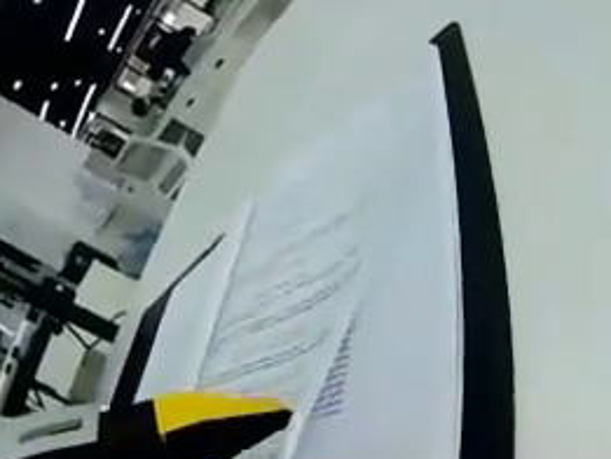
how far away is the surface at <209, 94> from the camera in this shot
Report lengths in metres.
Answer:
2.79
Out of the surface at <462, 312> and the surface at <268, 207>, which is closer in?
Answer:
surface at <462, 312>
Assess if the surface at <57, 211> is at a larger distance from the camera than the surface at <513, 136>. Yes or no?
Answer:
Yes.
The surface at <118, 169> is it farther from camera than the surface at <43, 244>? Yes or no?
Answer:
No.
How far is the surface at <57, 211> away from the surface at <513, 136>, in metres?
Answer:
4.54
